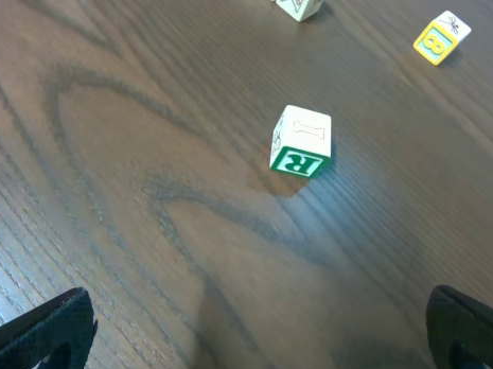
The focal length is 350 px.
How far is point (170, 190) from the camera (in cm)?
19.9
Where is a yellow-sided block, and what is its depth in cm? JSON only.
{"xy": [435, 44], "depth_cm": 30.6}
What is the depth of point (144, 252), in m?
0.18
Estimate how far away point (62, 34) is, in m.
0.23
